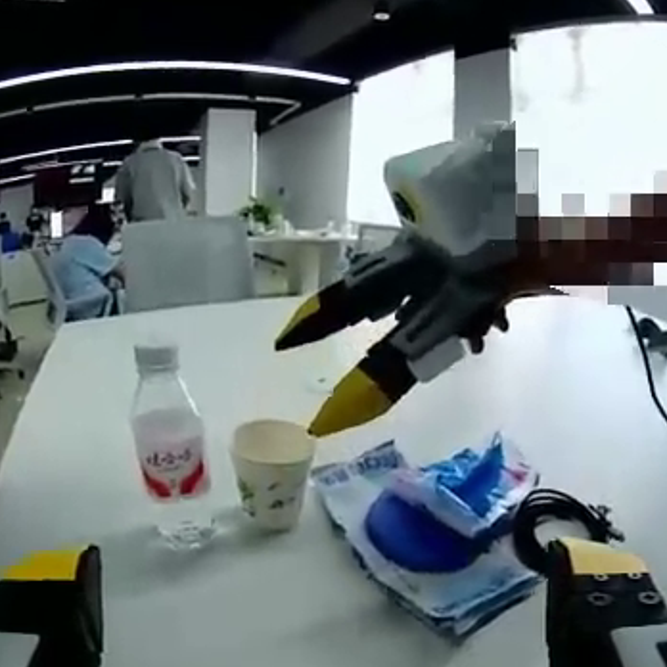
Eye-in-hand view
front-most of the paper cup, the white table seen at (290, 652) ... the white table
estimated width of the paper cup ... 6 cm
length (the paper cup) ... 9 cm
